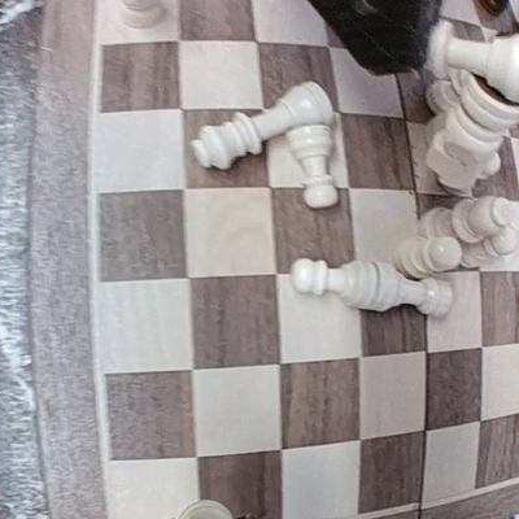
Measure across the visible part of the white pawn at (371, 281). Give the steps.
Actual span: about 1.5 cm
Edge pixels: (369, 309), (373, 262)
Span in pixels = sqrt((373 - 369)^2 + (309 - 262)^2) = 47 px
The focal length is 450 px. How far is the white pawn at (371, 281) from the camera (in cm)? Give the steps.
Depth = focal length * actual span / span in pixels = 450 * 1.5 / 47 = 14.4 cm
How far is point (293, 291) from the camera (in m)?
0.150
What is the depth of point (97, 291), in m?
0.146
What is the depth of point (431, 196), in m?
0.154
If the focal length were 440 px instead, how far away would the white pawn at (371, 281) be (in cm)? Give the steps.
Depth = focal length * actual span / span in pixels = 440 * 1.5 / 47 = 14.0 cm
